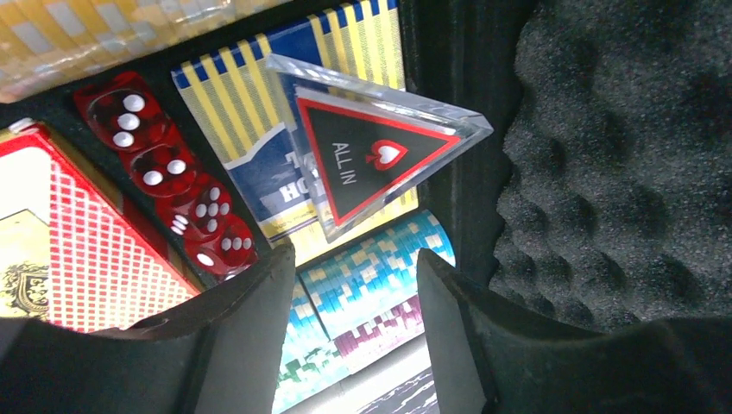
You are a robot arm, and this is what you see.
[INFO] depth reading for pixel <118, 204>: 10.9 cm
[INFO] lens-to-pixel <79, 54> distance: 7.0 cm
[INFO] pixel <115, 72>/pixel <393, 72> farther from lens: Pixel <393, 72>
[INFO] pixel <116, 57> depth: 7.5 cm
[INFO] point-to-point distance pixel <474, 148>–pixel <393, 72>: 4.3 cm
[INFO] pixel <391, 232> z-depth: 17.1 cm
